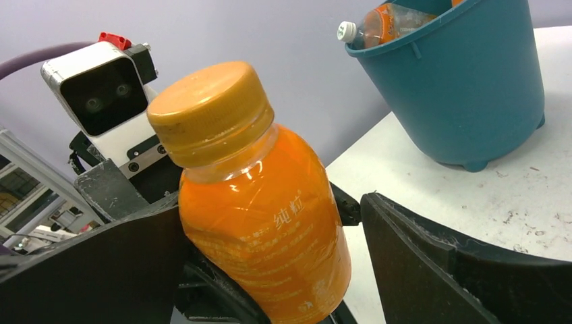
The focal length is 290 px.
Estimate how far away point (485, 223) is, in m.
0.413
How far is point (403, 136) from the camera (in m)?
0.672
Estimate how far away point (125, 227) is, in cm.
9.2
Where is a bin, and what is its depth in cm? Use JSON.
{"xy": [465, 88], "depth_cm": 38.9}
